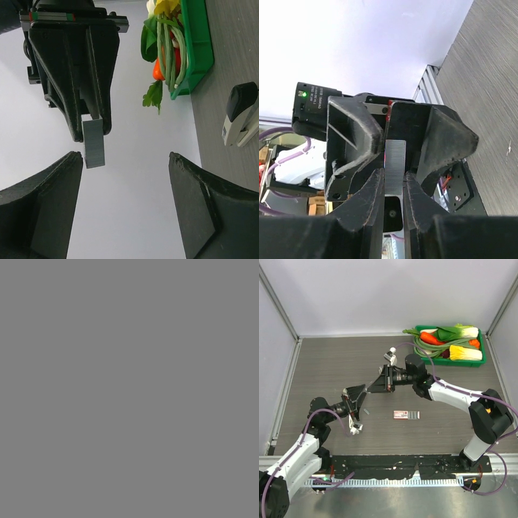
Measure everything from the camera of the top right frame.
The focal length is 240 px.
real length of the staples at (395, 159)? 34 millimetres.
